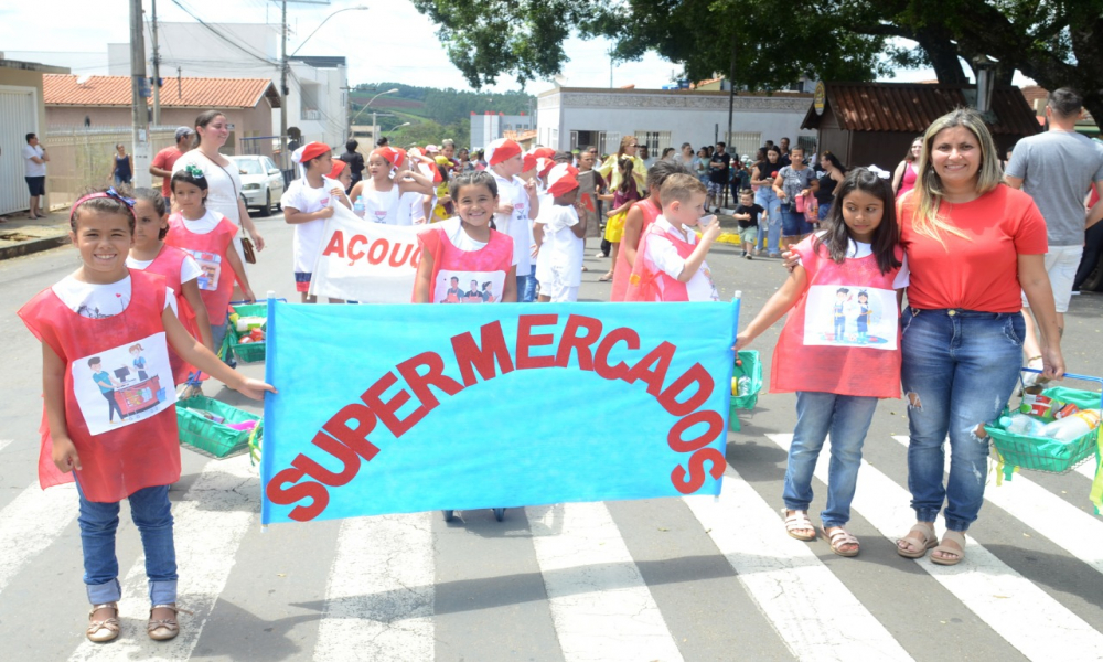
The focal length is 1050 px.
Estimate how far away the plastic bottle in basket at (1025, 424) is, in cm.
466.4
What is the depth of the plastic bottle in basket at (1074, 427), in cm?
454.7
